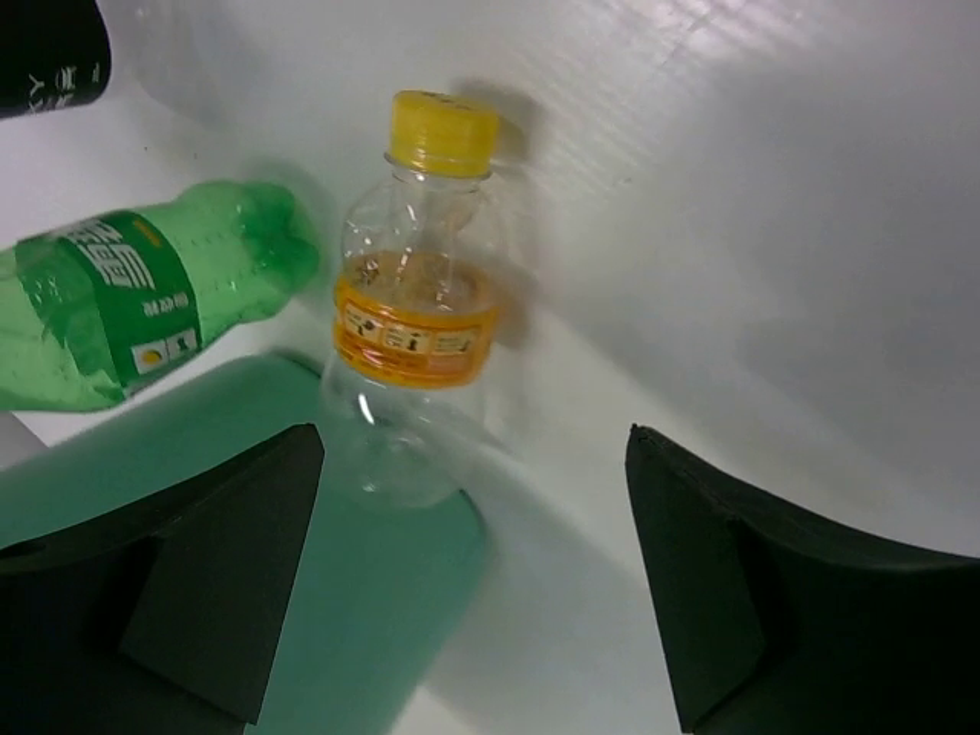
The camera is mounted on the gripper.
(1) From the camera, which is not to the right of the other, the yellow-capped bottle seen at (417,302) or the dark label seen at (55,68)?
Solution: the dark label
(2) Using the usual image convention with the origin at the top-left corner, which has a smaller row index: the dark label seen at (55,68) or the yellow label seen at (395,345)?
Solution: the dark label
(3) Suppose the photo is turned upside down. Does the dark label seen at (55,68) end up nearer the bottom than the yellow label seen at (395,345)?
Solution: yes
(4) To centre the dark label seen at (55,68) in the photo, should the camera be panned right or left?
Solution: left
